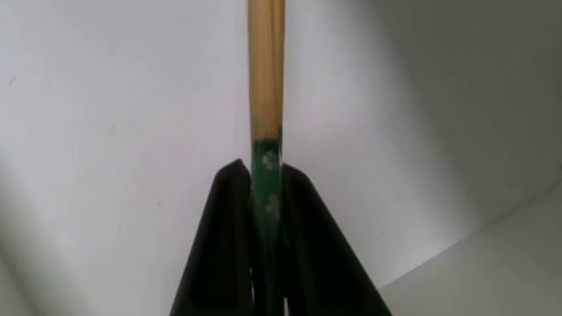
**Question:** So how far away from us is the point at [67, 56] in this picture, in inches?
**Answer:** 10.0

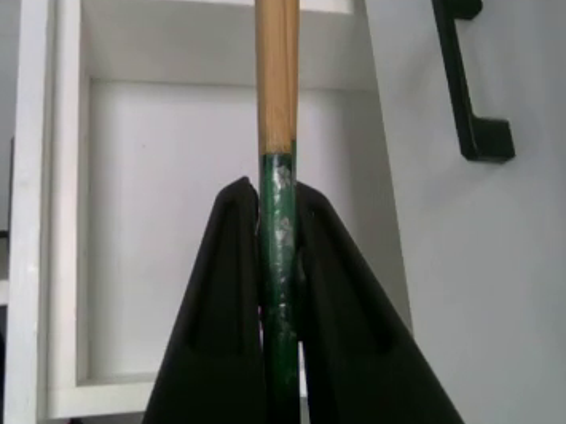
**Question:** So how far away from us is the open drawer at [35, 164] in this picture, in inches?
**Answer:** 12.5

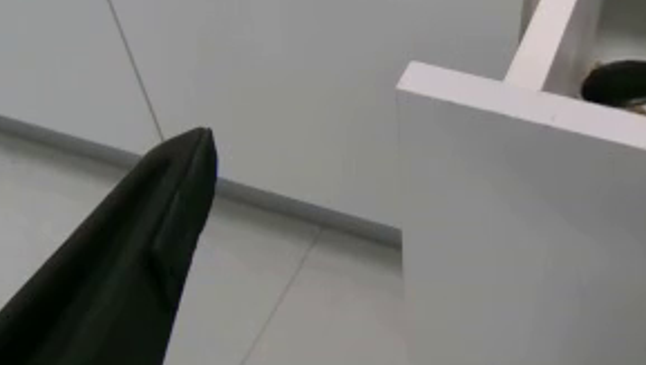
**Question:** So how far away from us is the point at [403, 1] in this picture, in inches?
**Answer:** 21.9

